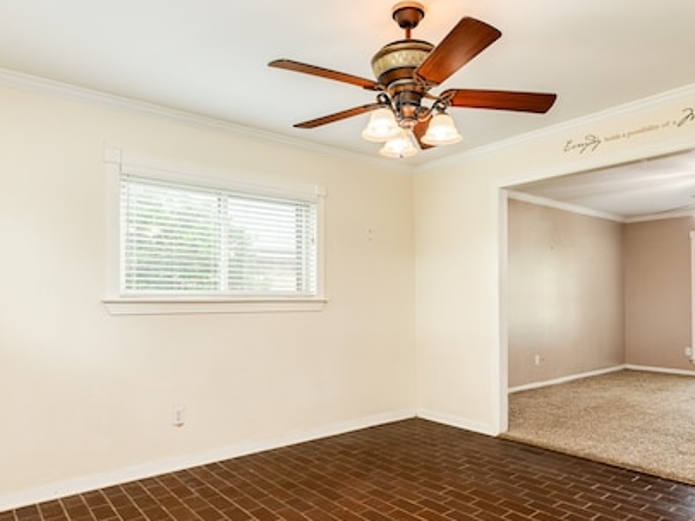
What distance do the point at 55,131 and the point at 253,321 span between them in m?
1.93

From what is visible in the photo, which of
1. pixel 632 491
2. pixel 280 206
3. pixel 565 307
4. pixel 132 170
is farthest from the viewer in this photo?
pixel 565 307

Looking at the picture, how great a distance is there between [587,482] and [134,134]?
4.04 m

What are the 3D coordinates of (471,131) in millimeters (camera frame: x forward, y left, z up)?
(4311, -1048, 1077)

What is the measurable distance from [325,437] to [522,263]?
3.72 m

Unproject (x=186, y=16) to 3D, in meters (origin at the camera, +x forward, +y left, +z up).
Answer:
(2.70, 0.81, 1.23)

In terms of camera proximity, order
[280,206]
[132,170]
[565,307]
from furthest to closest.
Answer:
1. [565,307]
2. [280,206]
3. [132,170]

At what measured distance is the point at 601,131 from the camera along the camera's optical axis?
3900 mm

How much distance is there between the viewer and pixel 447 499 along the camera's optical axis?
312 cm

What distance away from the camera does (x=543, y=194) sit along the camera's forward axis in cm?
681

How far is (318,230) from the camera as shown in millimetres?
4696

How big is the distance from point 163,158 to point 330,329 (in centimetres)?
203

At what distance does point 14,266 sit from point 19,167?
632mm

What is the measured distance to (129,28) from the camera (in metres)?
2.83

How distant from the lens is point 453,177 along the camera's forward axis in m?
5.11

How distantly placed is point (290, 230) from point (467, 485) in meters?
2.56

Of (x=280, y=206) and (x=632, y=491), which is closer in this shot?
(x=632, y=491)

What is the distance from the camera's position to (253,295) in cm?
430

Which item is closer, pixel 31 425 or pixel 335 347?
pixel 31 425

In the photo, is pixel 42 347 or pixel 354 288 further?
pixel 354 288

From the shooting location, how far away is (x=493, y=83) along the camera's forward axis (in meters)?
3.39

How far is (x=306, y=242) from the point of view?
4.69m

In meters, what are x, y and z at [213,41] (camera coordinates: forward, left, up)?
(2.95, 0.73, 1.20)
